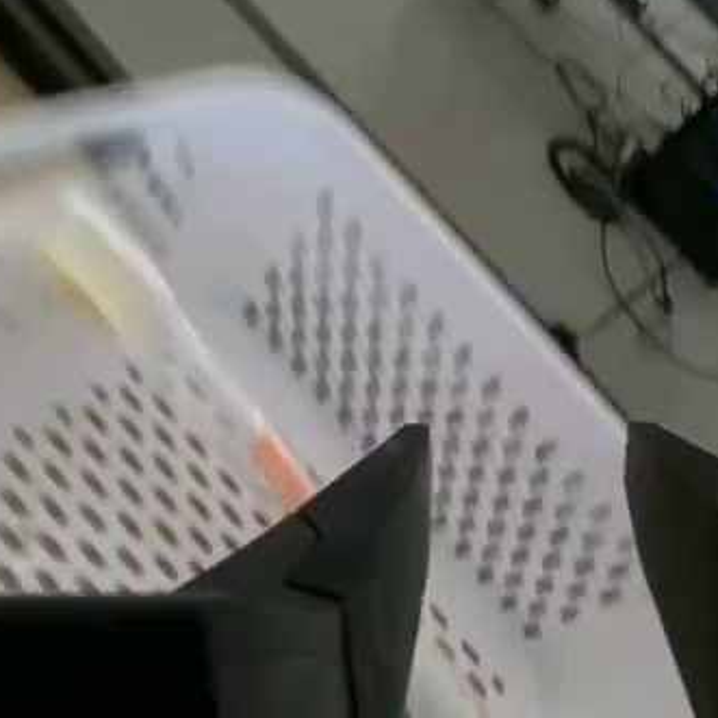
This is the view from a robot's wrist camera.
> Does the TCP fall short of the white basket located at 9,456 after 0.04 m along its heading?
Yes
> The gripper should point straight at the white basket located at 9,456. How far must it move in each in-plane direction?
0.124 m to the left / 0.035 m down
